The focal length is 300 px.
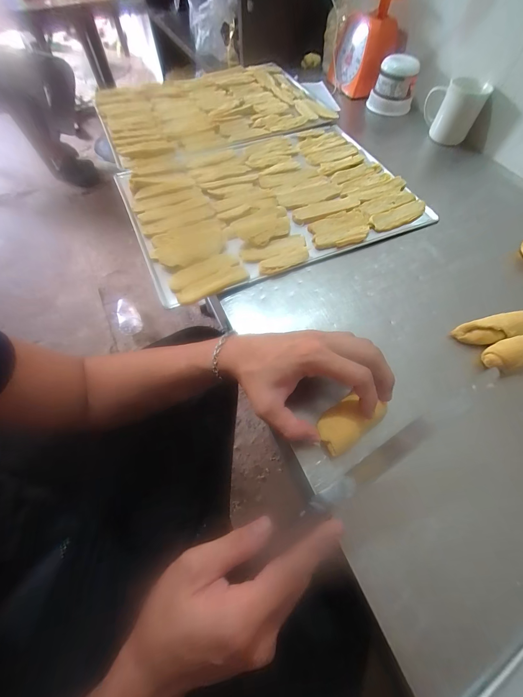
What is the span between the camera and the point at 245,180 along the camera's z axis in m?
0.51

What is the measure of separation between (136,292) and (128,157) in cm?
89.4

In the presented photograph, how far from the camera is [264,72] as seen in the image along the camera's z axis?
2.247 feet

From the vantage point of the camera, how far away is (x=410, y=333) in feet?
1.24

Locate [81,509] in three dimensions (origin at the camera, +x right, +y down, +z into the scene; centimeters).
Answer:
(-22.8, 20.5, 37.9)

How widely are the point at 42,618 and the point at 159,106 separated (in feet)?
2.84

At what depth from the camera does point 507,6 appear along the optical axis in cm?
47.6

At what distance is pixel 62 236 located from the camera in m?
1.50

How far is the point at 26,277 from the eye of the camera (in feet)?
4.75

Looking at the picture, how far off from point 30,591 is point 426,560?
0.41 metres

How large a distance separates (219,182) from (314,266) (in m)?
0.23

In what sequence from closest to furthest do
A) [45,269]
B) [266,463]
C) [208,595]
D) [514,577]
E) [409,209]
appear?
1. [208,595]
2. [514,577]
3. [409,209]
4. [266,463]
5. [45,269]

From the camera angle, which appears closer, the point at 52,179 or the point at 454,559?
the point at 454,559

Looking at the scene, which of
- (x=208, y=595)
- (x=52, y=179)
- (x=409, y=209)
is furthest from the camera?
(x=52, y=179)

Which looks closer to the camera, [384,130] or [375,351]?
[375,351]

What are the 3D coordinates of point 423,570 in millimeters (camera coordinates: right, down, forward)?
(141, 193, 260)

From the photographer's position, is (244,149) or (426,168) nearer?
(244,149)

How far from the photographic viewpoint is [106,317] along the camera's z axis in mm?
1294

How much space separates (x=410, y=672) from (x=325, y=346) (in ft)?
0.84

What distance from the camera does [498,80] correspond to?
0.56 m

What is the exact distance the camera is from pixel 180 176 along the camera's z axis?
51.0 centimetres

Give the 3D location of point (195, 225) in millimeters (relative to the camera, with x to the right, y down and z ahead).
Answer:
(-102, -188, 457)

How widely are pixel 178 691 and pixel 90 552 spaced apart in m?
0.22
